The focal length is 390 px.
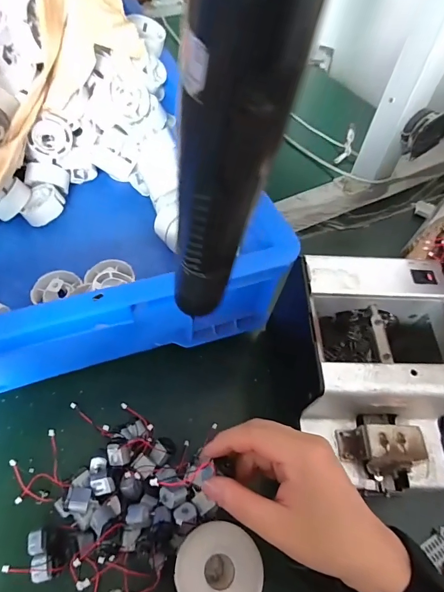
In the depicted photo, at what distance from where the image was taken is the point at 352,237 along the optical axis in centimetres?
56.7

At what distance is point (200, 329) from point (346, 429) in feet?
0.539

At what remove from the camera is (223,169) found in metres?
0.150

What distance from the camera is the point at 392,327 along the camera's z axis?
0.378 m

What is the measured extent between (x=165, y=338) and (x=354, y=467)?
0.206 meters

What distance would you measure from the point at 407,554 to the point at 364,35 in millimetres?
877

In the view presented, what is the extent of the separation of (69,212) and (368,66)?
661 millimetres

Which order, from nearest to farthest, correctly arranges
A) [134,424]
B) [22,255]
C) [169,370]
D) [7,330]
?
[7,330]
[134,424]
[169,370]
[22,255]

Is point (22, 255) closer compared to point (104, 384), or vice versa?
point (104, 384)

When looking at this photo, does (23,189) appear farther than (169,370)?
Yes

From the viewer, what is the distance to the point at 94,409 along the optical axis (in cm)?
38.1

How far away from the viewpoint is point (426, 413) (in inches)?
13.54

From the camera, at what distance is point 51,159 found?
1.588ft

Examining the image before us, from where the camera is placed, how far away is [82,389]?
39.2cm

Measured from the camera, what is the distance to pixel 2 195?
1.528ft

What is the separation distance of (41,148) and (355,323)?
41.8cm

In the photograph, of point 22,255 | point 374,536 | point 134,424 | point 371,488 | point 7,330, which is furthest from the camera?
point 22,255

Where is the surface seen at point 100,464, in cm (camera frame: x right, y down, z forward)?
(-11.1, 15.4, 33.8)

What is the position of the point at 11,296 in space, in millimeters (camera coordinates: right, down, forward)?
(-237, 0, 419)

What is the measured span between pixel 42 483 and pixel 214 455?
199 millimetres

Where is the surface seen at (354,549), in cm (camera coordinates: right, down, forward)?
(7.7, 14.8, 22.3)

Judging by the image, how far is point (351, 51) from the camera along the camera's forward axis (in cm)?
81.4

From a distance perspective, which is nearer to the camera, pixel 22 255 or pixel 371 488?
pixel 371 488
